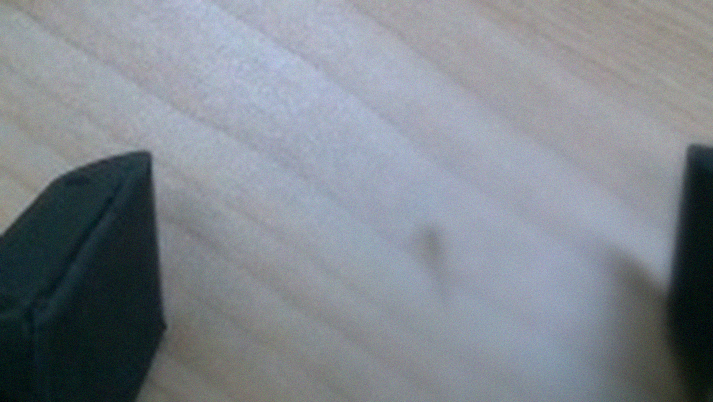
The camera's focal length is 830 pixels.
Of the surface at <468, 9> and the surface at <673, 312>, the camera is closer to the surface at <673, 312>.
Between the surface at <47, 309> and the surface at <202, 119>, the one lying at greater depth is the surface at <202, 119>.
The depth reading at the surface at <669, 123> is 120 millimetres.
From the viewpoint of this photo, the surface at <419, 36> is 127 millimetres away.
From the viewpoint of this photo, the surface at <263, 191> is 115 millimetres away.
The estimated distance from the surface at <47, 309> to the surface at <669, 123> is 92 millimetres.
